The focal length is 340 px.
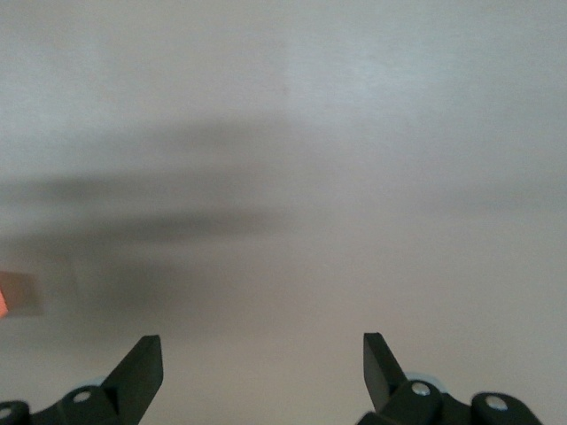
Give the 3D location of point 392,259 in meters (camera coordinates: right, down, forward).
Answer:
(0.139, 0.060, 0.444)

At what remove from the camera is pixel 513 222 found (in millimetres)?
425

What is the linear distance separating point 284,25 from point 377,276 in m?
0.32

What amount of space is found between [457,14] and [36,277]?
0.61 meters

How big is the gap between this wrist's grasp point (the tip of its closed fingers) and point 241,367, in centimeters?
38.2

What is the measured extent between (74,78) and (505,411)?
0.46 metres

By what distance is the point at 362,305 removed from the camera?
466 mm

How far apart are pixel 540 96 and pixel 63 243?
60.5 centimetres

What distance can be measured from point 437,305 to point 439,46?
0.32 m

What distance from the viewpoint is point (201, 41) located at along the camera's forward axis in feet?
1.21

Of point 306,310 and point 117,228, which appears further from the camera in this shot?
point 306,310

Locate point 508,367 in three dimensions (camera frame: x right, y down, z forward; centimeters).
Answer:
(32.4, 22.2, 49.3)

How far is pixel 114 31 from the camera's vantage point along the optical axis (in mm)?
367

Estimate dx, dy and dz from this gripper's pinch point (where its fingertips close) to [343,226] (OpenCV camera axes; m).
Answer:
(0.083, -0.044, 0.268)

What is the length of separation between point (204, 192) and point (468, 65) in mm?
332

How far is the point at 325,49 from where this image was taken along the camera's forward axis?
36.8 cm

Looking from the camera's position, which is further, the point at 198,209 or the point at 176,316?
the point at 176,316

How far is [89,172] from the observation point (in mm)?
416

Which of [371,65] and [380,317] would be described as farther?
[380,317]

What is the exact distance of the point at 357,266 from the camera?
448mm

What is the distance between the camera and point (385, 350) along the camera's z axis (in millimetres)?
130

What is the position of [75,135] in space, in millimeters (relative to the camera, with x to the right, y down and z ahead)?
(-249, -92, 402)

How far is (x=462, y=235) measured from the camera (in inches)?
17.01

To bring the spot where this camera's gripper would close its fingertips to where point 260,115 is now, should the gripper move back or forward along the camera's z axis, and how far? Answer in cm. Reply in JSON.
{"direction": "forward", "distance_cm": 22.7}

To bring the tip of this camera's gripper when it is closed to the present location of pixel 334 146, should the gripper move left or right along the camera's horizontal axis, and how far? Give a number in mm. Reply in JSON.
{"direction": "right", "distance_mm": 68}
